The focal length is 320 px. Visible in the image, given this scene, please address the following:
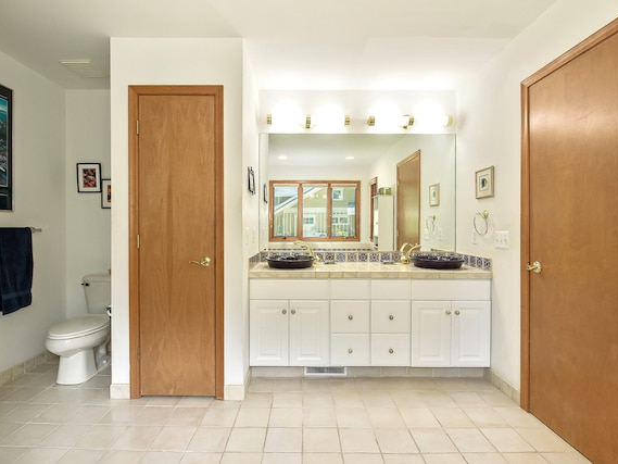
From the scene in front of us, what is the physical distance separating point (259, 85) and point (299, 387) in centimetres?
247

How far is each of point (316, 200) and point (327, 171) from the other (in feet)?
0.95

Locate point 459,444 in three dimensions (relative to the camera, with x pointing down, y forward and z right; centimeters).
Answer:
(112, 171, 80)

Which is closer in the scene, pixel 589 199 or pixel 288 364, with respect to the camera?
pixel 589 199

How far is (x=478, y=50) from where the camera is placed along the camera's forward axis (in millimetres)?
2259

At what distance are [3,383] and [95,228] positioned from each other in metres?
1.28

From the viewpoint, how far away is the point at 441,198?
2902 millimetres

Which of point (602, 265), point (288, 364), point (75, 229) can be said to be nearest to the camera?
point (602, 265)

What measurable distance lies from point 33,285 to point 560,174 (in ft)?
12.2

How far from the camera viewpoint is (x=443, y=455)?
162 centimetres

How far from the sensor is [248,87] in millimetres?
2352

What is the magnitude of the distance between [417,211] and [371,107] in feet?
3.38

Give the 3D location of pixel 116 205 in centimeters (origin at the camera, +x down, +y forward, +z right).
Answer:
(-17, 214, -126)

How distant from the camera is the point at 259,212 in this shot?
111 inches

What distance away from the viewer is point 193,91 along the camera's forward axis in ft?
6.98

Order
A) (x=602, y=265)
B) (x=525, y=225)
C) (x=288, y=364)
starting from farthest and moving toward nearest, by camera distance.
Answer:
(x=288, y=364)
(x=525, y=225)
(x=602, y=265)

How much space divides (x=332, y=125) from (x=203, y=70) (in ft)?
3.90

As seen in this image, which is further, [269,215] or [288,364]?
[269,215]

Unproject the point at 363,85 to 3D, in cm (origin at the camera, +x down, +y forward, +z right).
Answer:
(-127, 281, 47)

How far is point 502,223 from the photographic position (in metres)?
2.23

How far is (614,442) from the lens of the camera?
144cm

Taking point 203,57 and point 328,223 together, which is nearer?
point 203,57

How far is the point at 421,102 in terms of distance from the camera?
291 cm
